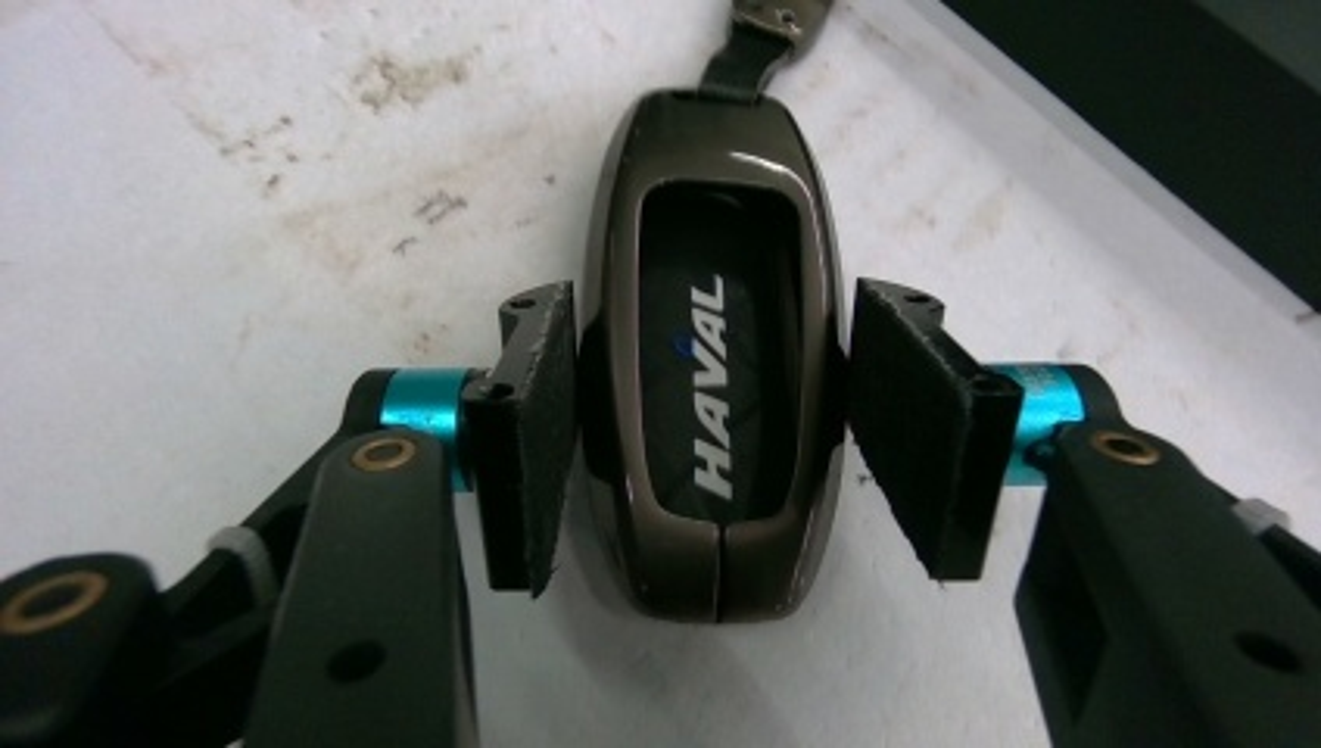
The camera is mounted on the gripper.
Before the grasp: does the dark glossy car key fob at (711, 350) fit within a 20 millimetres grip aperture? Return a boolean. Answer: false
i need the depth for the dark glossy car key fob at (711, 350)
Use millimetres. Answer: 97 millimetres
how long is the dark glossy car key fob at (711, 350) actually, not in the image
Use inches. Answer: 3.1 inches
